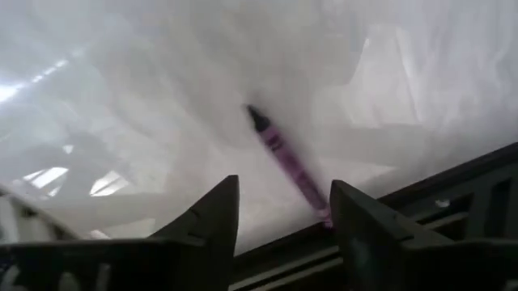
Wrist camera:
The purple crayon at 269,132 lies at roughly 0.11 m from the camera.
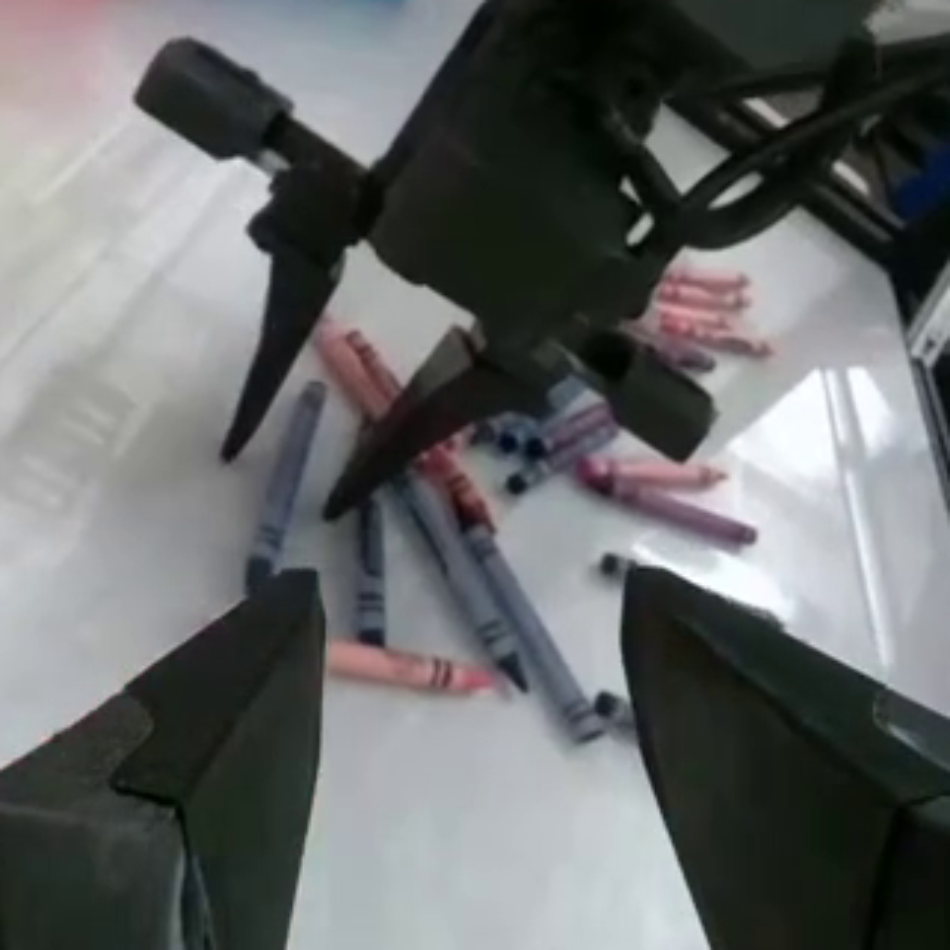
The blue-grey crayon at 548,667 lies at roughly 0.33 m from the camera.
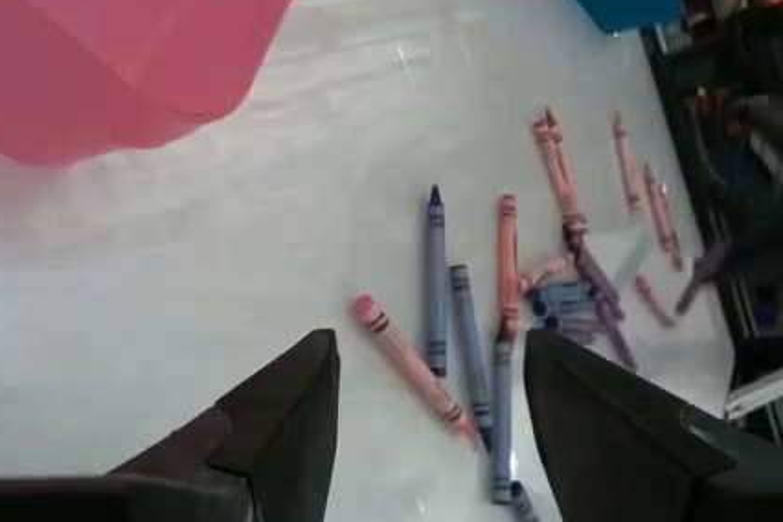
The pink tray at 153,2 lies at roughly 0.19 m from the camera.
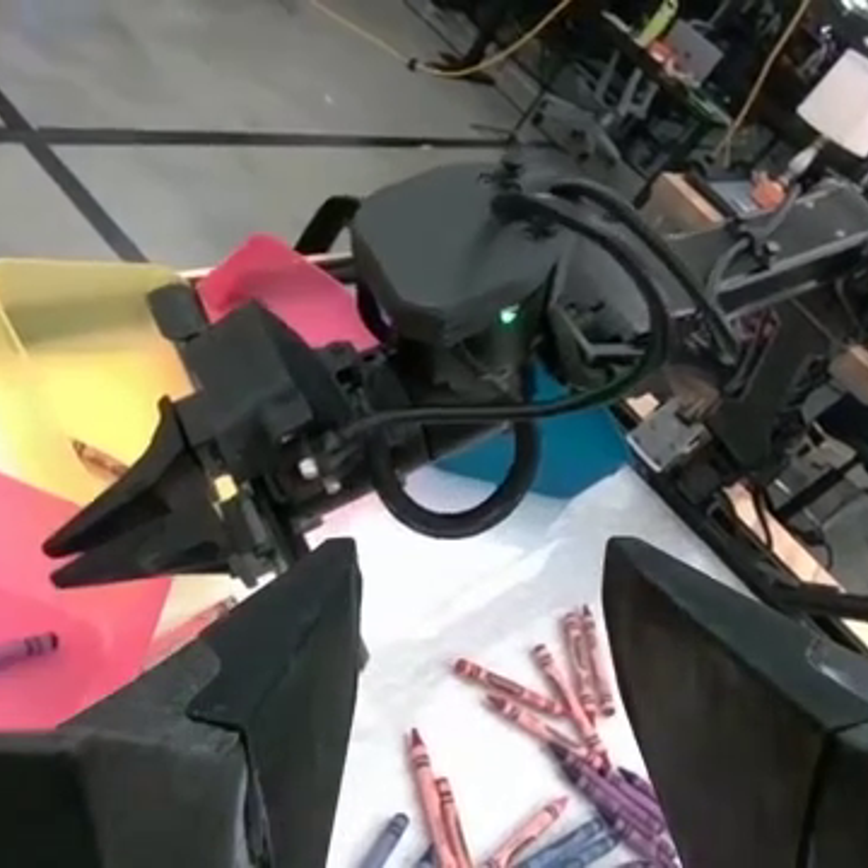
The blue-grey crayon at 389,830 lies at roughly 0.41 m from the camera.
